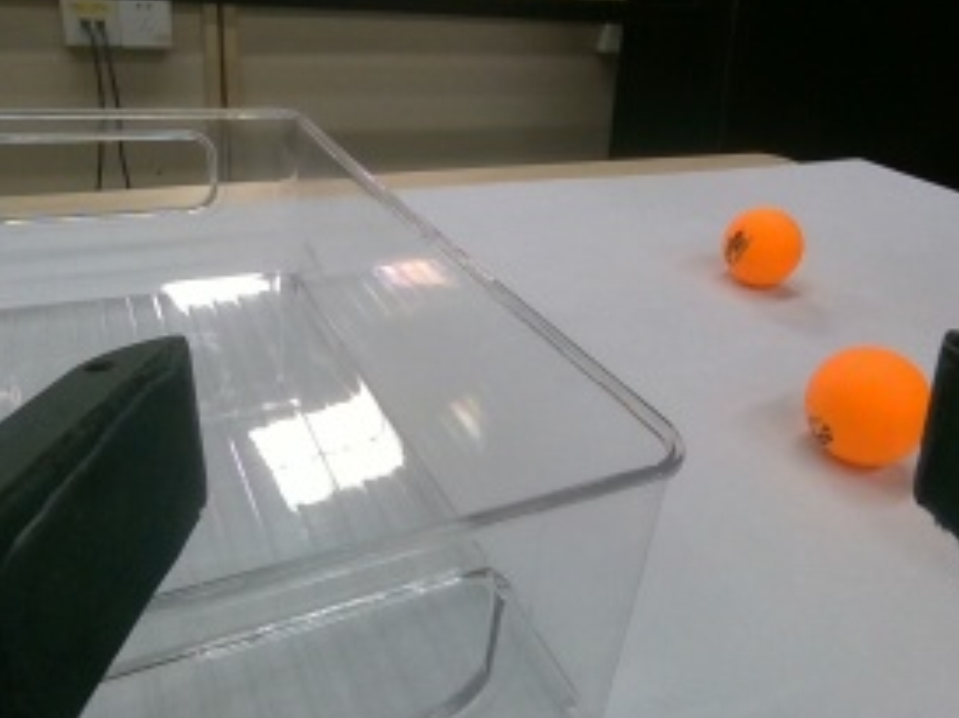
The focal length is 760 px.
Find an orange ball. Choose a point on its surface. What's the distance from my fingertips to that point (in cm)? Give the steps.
Where the fingertips would meet: at (548, 366), depth ≈ 11.4 cm
Orange ball: at (866, 397), depth ≈ 24.5 cm
Ahead = object depth - fingertip depth = 24.5 - 11.4 = 13.1 cm
Right of the fingertips ≈ 11.4 cm
Down from the fingertips ≈ 1.9 cm
Distance = √(ahead² + right² + down²) = √(13.1² + 11.4² + 1.9²) = 17.5 cm
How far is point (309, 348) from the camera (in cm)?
29.5
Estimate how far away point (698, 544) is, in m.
0.221
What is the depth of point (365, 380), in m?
0.277
